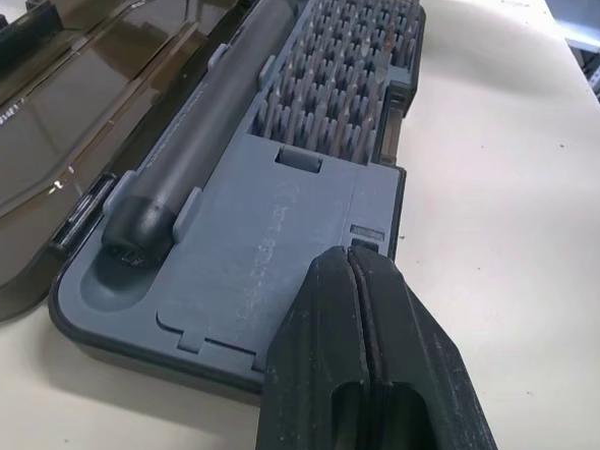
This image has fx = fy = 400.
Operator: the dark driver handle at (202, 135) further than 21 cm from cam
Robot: No.
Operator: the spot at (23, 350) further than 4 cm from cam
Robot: Yes.
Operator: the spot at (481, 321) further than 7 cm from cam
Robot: Yes.
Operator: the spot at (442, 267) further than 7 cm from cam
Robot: Yes.
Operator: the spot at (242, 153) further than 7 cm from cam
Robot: Yes.
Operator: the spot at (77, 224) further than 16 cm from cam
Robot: No.
